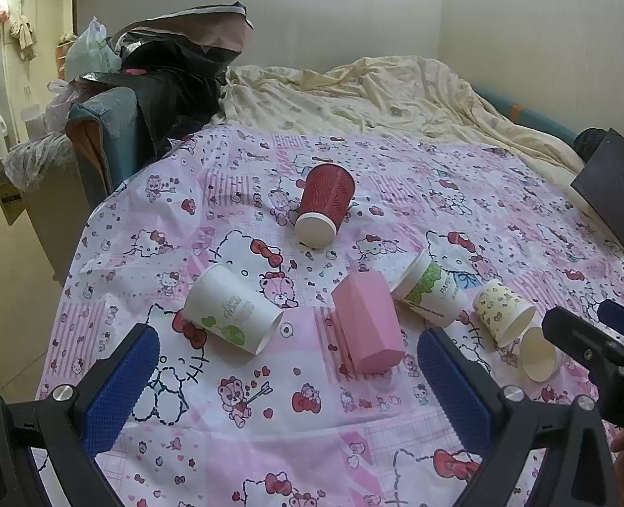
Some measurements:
estimated depth of pixel (438, 360) (millimetres): 94
excess range of pixel (438, 89) relative to pixel (220, 147) (millimetres): 671
farther from lens, pixel (243, 459) or pixel (195, 233): pixel (195, 233)
depth at pixel (146, 346) (millimetres): 94
camera range to pixel (103, 336) (millimetres): 265
